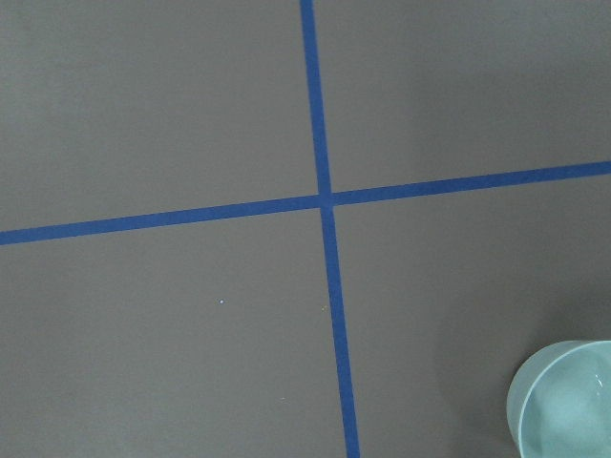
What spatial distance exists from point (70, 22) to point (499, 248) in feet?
1.222

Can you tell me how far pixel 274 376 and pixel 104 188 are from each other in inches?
7.67

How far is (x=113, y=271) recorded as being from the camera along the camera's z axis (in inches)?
13.42

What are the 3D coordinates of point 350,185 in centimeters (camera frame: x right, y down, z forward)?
(3.5, -3.5, 33.9)

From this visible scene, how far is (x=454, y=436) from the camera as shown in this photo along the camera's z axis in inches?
13.37

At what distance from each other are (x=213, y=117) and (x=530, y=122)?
242 mm

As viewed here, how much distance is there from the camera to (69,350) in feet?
1.120

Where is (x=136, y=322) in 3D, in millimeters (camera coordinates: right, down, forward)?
(-130, 70, 341)

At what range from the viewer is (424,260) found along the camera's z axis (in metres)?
0.339

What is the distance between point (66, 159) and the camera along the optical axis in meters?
0.340

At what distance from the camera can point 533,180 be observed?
0.337 metres

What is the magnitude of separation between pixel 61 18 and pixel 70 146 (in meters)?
0.099

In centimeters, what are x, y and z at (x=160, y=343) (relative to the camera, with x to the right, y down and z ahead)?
(-11.1, 8.7, 34.1)

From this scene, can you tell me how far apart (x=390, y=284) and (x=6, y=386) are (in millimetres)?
308

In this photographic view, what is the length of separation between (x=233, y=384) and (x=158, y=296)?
0.290 ft

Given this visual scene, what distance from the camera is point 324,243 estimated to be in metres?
0.339

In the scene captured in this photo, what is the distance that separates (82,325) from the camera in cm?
34.1

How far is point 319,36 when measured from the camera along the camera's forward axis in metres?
0.338
